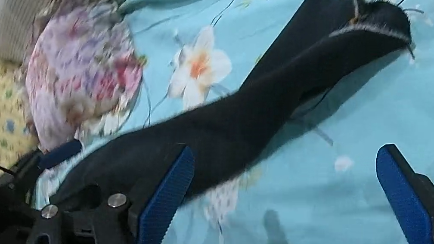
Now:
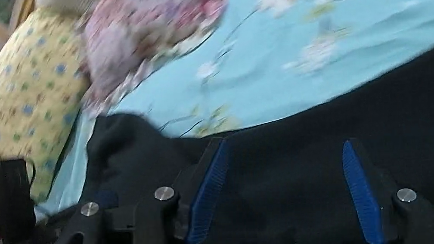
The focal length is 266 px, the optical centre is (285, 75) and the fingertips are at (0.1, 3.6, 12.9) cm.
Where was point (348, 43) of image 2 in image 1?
[255, 205]
